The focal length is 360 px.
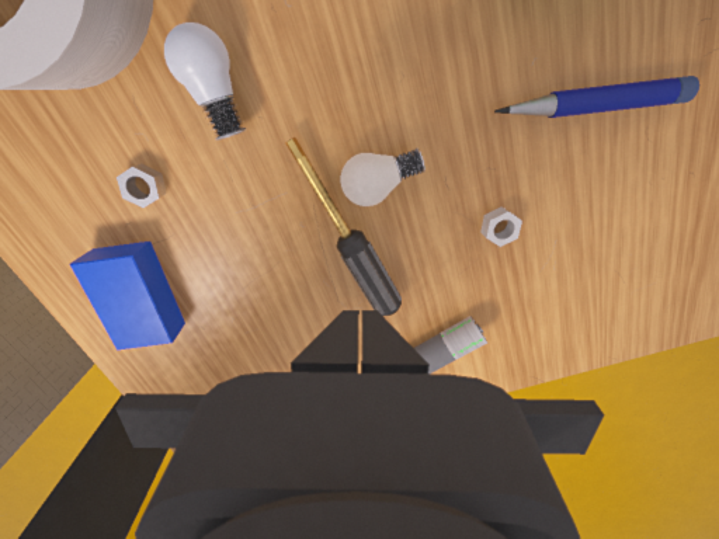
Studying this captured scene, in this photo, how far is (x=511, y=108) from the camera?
18.4 cm

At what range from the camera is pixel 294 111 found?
18.8 cm

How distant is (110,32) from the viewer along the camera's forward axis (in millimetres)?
146

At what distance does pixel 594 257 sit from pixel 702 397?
5.601ft

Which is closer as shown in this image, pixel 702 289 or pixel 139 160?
pixel 139 160

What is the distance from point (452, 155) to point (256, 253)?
0.131 meters

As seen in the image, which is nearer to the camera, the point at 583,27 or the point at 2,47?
the point at 2,47

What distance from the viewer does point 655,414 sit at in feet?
4.612

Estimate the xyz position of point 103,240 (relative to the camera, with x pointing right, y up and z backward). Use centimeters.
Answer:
(-15.4, 1.7, -21.5)

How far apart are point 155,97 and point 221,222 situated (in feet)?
0.231

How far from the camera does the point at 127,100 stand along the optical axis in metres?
0.182

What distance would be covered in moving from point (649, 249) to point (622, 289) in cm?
3.2

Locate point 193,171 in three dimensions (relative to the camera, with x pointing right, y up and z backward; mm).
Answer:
(-93, 54, -199)

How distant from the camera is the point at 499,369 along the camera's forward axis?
0.905 ft

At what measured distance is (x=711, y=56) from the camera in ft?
0.606

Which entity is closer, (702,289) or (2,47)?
(2,47)

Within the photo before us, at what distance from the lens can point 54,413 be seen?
1.259 metres
